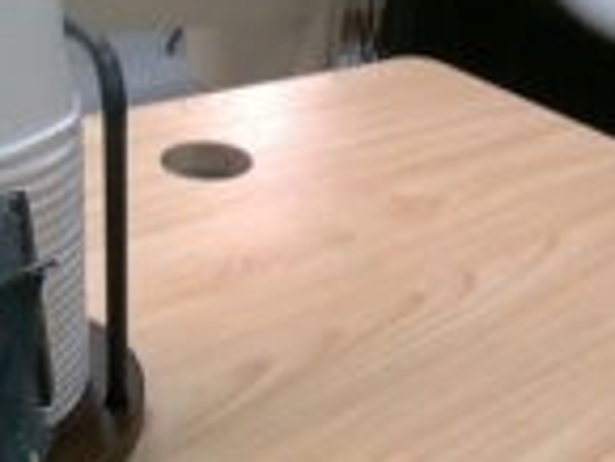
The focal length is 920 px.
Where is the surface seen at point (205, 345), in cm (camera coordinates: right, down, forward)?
(-3.8, 4.4, 36.4)

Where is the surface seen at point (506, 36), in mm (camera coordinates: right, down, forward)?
(333, -325, 1503)

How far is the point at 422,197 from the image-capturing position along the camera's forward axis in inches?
19.43

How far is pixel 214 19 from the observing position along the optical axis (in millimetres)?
1869

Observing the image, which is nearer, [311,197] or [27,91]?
[27,91]

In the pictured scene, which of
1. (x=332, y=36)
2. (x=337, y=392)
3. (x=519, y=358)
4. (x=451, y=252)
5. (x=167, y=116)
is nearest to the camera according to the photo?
(x=337, y=392)

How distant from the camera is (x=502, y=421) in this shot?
33.4cm

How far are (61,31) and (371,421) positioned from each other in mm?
167

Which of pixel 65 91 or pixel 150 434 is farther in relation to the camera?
pixel 150 434

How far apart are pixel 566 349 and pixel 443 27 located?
121.8cm

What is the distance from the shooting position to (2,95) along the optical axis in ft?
0.807

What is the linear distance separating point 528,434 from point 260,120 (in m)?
0.301

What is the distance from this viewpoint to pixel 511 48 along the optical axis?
1505 mm

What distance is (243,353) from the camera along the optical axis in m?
0.362

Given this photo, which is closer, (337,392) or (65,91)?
(65,91)

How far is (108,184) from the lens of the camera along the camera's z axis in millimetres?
277

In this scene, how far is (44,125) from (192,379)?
0.407 ft

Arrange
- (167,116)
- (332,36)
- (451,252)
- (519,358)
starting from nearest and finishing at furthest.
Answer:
(519,358)
(451,252)
(167,116)
(332,36)

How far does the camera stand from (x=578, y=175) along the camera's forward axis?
0.538m

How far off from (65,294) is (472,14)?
4.326 feet

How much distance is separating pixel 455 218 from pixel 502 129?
5.50 inches

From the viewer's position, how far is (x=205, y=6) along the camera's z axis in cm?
184.5

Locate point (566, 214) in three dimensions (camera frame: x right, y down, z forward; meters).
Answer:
(0.141, -0.009, 0.490)
